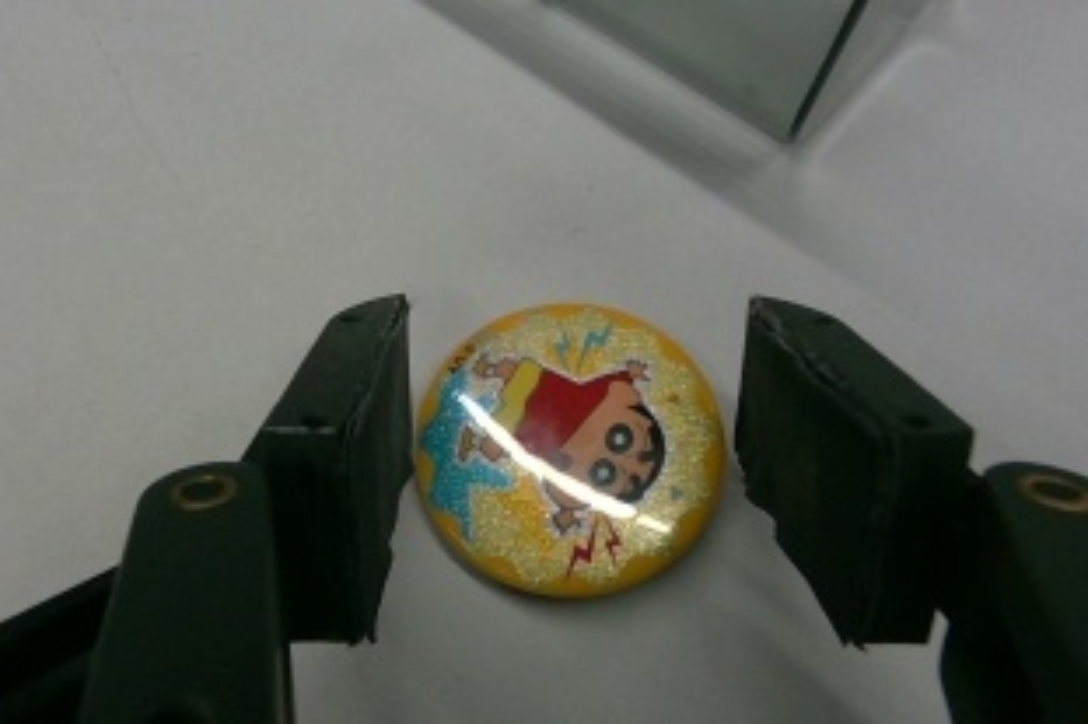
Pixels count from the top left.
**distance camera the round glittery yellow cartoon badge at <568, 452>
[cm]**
9 cm

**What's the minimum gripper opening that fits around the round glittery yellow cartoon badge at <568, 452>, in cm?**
4 cm

